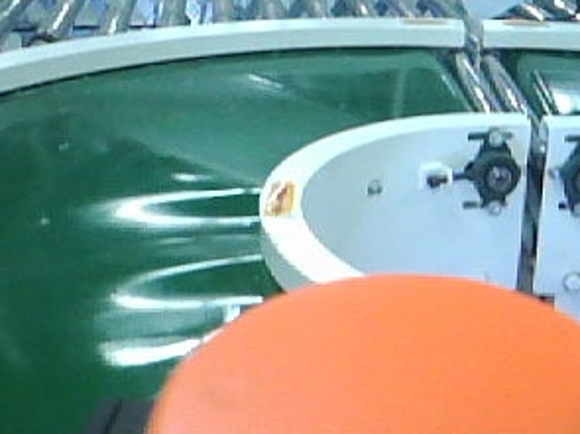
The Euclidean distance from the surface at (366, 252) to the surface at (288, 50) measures 58 centimetres.
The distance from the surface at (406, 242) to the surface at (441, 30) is 59 centimetres.
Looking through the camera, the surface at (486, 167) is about 110 centimetres away.
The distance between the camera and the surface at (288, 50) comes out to 155 centimetres.
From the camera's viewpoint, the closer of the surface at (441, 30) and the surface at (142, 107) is the surface at (142, 107).
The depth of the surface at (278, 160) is 110 centimetres.
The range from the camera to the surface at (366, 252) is 107 centimetres.
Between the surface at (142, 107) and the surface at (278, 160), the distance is 26 centimetres.
